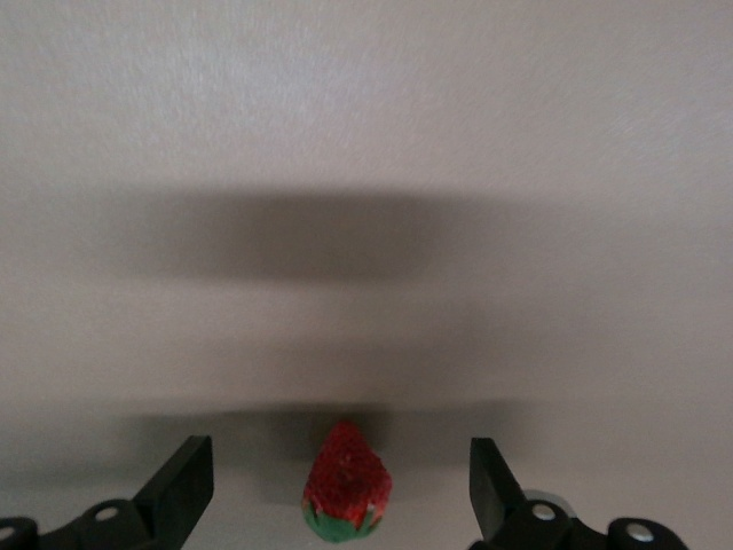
What distance separates point (194,339) from the camera?
15.3 cm
For the log: distance between point (233,370) and point (194,339)?
1.7 cm
Tell me how far into the scene point (227,293) sits, measured from the camera.
15.0 cm
Point (633,38) — depth?
14.6 cm
Could you tell me how far apart point (227,293) and point (593,367) really are?
14.4 cm
At what distance from the camera does point (593,367) appear?
17.7 cm
What depth does the camera see point (233,370) at?
15.7 cm
From where this photo was taken, how far away is point (694,265)?
17.1 cm
